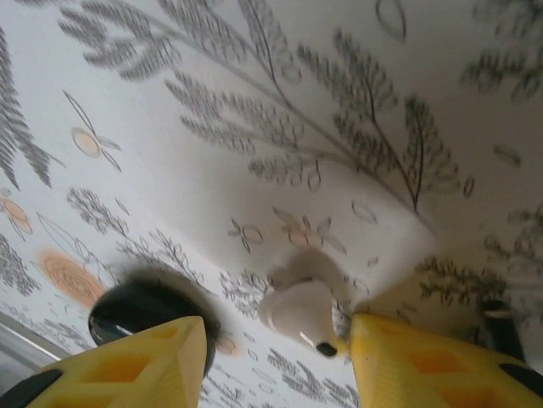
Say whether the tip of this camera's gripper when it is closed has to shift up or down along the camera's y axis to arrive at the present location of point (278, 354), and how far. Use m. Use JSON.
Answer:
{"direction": "down", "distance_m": 0.019}

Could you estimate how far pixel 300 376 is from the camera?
0.124 m

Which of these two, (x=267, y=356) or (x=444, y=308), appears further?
(x=267, y=356)

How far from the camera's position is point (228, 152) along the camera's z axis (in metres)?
0.074

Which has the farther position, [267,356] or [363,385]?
[267,356]

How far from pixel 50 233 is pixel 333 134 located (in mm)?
123

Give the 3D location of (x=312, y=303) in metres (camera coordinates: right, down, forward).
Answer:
(0.010, 0.025, 0.083)

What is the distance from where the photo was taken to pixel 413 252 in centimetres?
7.2

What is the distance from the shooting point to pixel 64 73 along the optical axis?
0.257ft

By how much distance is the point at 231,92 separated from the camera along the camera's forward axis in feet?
0.215

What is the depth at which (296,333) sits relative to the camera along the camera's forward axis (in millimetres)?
83

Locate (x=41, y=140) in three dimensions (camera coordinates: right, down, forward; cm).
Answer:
(-6.9, -1.9, 9.7)

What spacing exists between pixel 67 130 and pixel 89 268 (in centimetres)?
6.8

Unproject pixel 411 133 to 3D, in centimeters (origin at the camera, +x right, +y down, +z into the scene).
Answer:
(2.4, -1.2, 5.7)

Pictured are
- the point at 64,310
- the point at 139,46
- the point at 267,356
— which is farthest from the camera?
the point at 64,310

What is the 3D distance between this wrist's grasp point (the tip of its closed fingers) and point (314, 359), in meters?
0.030

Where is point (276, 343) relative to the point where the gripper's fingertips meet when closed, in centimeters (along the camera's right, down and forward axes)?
(0.0, 1.4, 2.3)

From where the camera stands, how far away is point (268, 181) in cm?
7.5

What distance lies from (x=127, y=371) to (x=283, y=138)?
6.1 centimetres

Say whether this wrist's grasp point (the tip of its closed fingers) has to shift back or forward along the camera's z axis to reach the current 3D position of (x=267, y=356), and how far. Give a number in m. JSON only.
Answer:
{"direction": "forward", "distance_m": 0.031}

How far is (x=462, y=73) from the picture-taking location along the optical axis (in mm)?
50

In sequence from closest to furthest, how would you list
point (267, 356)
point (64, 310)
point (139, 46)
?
point (139, 46), point (267, 356), point (64, 310)

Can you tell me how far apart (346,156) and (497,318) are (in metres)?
0.050

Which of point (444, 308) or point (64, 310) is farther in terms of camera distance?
point (64, 310)

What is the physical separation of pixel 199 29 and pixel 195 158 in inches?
1.13

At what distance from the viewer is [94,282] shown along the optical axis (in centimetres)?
14.2
